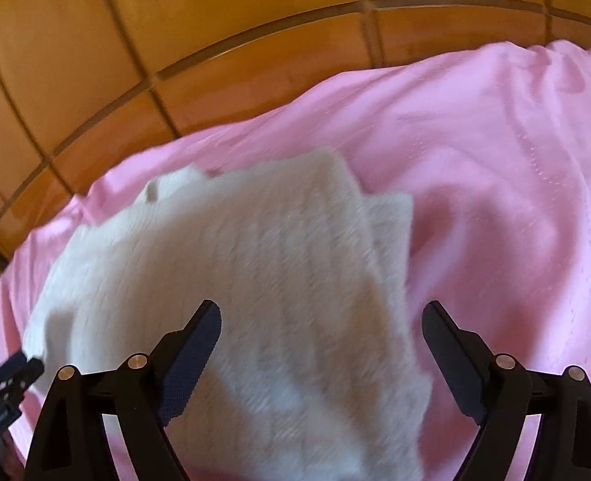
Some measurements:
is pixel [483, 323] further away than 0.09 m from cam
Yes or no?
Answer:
yes
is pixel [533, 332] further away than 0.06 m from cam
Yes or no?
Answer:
yes
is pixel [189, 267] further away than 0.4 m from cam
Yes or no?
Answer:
no
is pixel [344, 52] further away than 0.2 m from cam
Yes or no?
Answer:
yes
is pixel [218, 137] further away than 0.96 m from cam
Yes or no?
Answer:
no
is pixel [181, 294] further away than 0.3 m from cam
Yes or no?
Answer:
no
